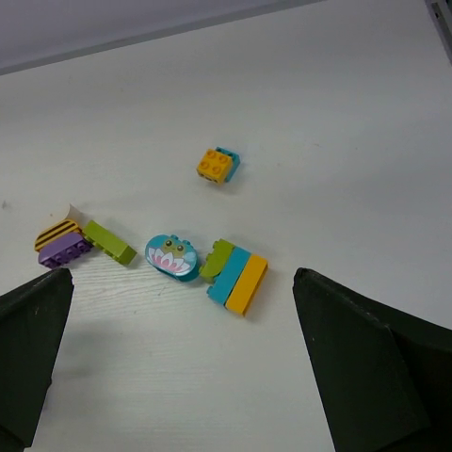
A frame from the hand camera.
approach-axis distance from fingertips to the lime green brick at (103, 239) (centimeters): 19.5
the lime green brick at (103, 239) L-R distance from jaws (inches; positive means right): -3.7
